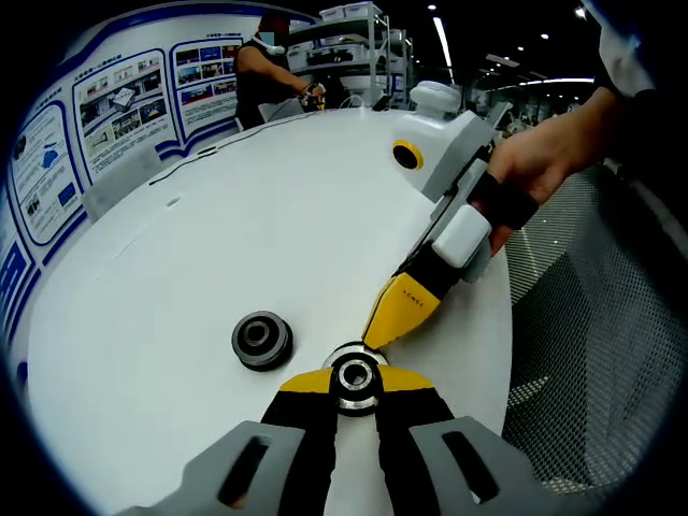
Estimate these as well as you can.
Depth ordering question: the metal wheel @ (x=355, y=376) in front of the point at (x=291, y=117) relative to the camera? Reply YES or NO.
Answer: YES
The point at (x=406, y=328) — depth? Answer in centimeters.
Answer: 12.8 centimeters
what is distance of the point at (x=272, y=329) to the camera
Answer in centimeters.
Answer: 14.6 centimeters
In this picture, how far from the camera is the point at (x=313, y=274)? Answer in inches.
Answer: 8.2 inches
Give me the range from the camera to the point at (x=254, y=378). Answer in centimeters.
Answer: 13.7 centimeters
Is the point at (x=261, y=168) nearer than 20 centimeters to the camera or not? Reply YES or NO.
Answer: NO
